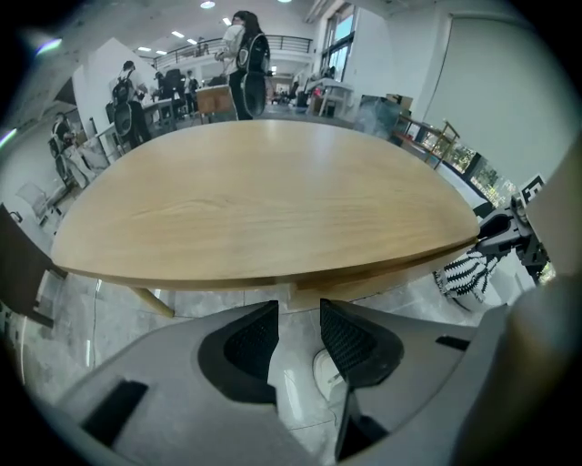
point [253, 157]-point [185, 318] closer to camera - Point [253, 157].
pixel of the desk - [265, 201]
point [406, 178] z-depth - 173 mm.
